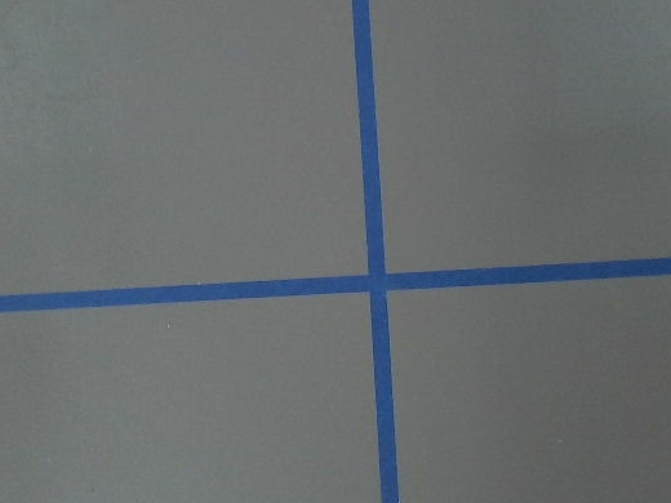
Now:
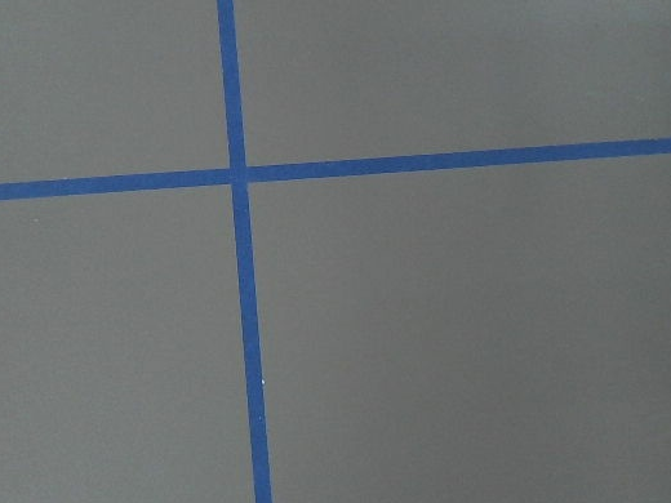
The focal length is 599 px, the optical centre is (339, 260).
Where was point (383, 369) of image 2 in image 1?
[531, 497]
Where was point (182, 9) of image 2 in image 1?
[321, 106]
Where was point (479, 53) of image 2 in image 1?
[643, 151]
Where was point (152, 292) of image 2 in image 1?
[285, 405]
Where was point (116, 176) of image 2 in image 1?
[251, 281]
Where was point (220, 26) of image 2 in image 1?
[360, 124]
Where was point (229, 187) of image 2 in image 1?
[367, 295]
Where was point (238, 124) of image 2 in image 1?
[377, 228]
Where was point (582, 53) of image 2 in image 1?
out of view
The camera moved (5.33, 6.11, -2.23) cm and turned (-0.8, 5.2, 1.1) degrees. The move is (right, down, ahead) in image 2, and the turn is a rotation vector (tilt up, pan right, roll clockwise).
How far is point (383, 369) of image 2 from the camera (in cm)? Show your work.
Same point in image 1: (531, 497)
Lens distortion: small
With the camera's turn undone = (531, 497) rotated by (0.8, -5.2, -1.1) degrees = (476, 479)
Disparity in y = 479 - 369 = 110 px
Pixels from centre = 479 - 260 = 219 px
Depth = (focal length * move down - pixels from centre * move ahead) / disparity = (599 * 6.11 - 219 * (-2.23)) / 110 = (3659.89 - (-488.37)) / 110 = 4148.26 / 110 = 37.7 cm
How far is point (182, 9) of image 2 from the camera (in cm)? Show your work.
Same point in image 1: (321, 106)
Lens distortion: small
With the camera's turn undone = (321, 106) rotated by (0.8, -5.2, -1.1) degrees = (263, 97)
Disparity in y = 97 - 9 = 88 px
Pixels from centre = 97 - 260 = -163 px
Depth = (focal length * move down - pixels from centre * move ahead) / disparity = (599 * 6.11 - (-163) * (-2.23)) / 88 = (3659.89 - 363.49) / 88 = 3296.4 / 88 = 37.5 cm
